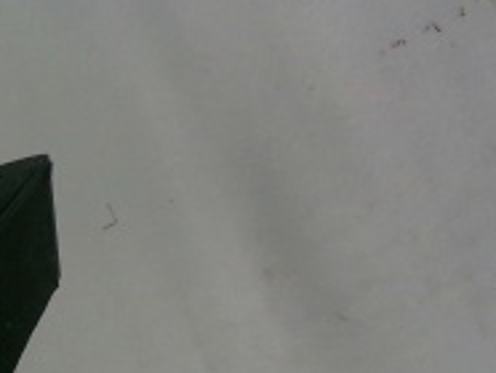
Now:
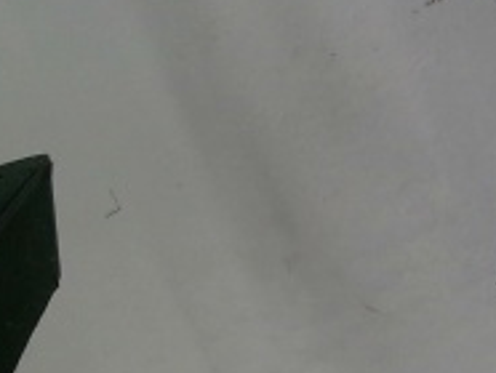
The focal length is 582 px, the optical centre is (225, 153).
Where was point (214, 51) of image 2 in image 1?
[206, 82]
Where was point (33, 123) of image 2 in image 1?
[40, 143]
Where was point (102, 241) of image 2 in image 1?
[99, 251]
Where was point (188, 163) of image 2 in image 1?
[180, 182]
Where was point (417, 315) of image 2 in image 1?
[384, 324]
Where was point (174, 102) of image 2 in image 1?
[169, 126]
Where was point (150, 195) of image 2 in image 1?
[145, 210]
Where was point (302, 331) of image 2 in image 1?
[280, 338]
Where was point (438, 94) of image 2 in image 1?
[403, 124]
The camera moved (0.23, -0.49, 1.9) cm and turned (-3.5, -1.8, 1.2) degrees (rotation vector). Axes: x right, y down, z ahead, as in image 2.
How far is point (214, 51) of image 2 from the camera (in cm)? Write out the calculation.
Same point in image 1: (206, 82)
Lens distortion: small
Corrected for the turn = (206, 82) rotated by (3.5, 1.8, -1.2) degrees = (222, 46)
Shift in x = 222 - 214 = 8 px, too small to triangulate
Depth by eye: about 16.2 cm
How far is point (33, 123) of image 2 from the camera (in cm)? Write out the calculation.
Same point in image 1: (40, 143)
Lens distortion: small
Corrected for the turn = (40, 143) rotated by (3.5, 1.8, -1.2) degrees = (59, 111)
Shift in x = 59 - 33 = 26 px
Pixels from centre = 59 - 225 = -166 px
Depth = (focal length * move right - pixels from centre * move ahead) / shift = (582 * 0.23 - (-166) * 1.9) / 26 = (133.86 - (-315.4)) / 26 = 449.26 / 26 = 17.3 cm
